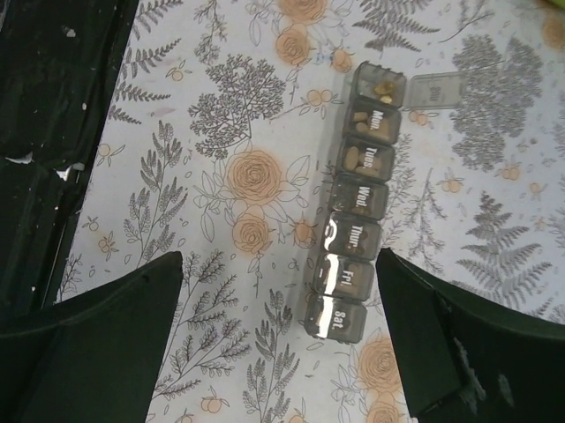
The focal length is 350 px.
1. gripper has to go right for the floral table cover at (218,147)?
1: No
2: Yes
1: No
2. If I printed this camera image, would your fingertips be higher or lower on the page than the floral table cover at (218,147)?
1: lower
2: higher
1: lower
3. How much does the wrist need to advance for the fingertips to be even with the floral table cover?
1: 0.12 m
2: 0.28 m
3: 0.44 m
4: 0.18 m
1: 0.12 m
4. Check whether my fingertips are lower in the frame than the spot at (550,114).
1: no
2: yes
2: yes
